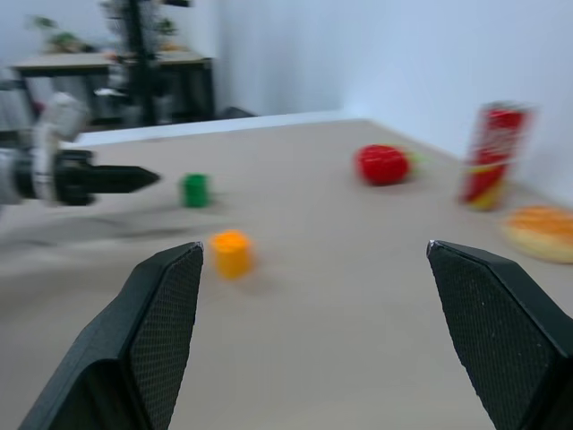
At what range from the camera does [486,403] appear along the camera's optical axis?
0.07m

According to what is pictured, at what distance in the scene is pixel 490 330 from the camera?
7.4cm

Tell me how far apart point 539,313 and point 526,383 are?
0.043ft

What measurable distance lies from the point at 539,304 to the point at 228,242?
0.30 metres

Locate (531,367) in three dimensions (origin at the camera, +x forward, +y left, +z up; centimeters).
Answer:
(6.2, -4.5, -2.7)

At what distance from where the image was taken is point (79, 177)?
1.168 ft

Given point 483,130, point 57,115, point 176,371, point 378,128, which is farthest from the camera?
point 378,128

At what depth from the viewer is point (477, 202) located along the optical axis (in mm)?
486

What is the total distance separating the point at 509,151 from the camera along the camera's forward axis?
0.45 metres

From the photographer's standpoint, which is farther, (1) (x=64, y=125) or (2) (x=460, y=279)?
(1) (x=64, y=125)

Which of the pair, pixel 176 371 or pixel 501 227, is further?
pixel 501 227

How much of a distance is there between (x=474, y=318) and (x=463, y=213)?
0.44 metres

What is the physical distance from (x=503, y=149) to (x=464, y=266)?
0.45m

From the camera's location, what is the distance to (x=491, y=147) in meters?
0.45

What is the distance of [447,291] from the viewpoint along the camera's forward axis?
9.3 cm

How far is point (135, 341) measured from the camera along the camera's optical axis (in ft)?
0.20

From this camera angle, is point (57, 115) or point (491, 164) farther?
point (491, 164)

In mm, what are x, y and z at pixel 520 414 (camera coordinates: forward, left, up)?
(65, -44, -37)

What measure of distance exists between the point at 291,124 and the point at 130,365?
0.82 m

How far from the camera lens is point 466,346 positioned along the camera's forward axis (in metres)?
0.08

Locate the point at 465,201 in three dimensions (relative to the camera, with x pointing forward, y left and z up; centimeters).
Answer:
(49.8, -26.0, 1.9)

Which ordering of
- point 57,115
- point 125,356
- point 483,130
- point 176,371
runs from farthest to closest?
point 483,130 > point 57,115 > point 176,371 > point 125,356
